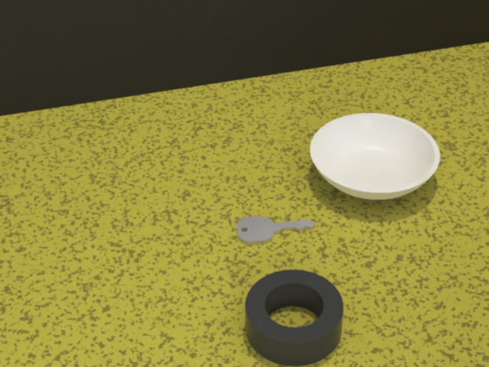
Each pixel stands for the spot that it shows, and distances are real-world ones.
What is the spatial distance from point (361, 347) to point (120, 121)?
261 mm

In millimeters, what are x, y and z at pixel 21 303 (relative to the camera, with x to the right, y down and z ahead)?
(-129, 69, 518)

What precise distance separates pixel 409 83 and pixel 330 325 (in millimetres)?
267

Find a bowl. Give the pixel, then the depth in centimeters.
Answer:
(374,155), 61.0 centimeters

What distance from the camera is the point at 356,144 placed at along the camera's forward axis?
2.018ft

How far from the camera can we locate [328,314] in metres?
0.482

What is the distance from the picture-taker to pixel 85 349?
491 millimetres

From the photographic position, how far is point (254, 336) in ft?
1.578

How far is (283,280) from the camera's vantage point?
502 millimetres

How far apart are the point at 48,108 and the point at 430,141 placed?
0.278 metres

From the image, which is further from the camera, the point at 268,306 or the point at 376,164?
the point at 376,164

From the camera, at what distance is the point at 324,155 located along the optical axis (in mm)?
599

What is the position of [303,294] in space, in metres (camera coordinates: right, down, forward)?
(0.033, 0.062, 0.504)

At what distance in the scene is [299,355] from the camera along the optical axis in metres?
0.474

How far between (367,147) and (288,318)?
6.28 inches

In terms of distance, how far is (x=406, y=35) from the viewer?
702 mm

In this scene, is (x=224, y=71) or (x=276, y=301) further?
(x=224, y=71)

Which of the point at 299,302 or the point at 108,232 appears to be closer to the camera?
the point at 299,302
